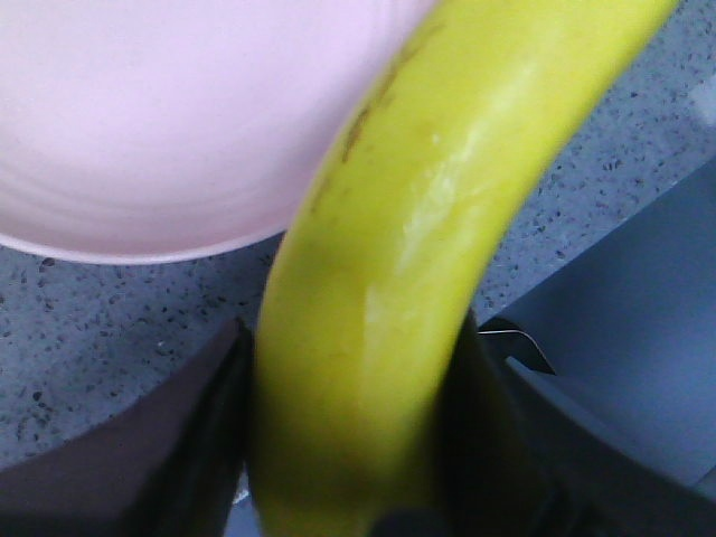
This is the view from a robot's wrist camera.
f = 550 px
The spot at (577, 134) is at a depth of 21 centimeters.
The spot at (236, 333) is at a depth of 11 centimeters.
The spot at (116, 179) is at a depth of 18 centimeters.
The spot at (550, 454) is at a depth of 8 centimeters.
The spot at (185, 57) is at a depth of 19 centimeters.
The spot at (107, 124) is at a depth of 18 centimeters.
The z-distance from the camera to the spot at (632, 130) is 22 centimeters.
